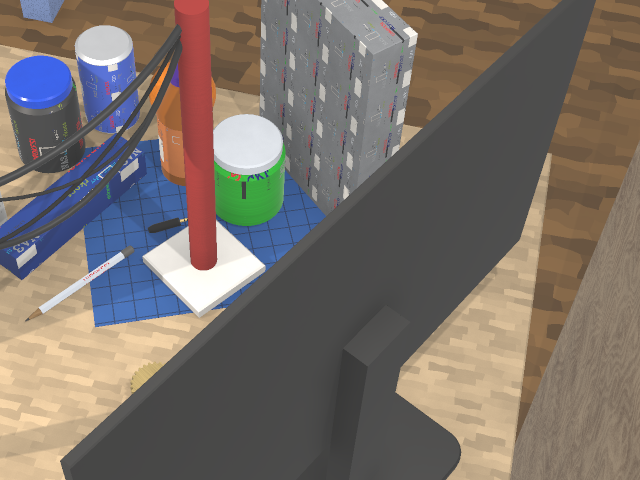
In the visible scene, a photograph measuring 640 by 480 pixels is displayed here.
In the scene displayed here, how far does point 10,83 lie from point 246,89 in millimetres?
1349

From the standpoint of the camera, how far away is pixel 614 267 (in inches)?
53.82

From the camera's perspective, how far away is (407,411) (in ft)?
3.841

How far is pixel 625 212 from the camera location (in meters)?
1.370

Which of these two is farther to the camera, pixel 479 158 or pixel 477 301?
pixel 477 301

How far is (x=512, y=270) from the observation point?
4.260 ft

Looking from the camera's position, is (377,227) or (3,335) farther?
(3,335)

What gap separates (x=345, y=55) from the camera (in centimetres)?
111.8

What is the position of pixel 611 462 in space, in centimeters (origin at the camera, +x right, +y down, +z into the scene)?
(29.3, 22.3, 114.7)

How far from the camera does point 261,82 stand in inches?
51.67

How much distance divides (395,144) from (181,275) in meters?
0.274

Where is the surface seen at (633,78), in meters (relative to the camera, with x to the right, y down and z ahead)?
(0.734, -0.378, 2.677)

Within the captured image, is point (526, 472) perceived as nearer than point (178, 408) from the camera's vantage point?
No

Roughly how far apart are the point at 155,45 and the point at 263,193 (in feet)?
4.858

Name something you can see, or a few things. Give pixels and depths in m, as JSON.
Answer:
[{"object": "plug", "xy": [166, 225], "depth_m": 1.299}, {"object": "box", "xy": [335, 89], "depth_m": 1.168}]

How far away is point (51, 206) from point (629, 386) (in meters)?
0.586

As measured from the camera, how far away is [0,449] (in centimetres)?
113.2

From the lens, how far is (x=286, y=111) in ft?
4.236
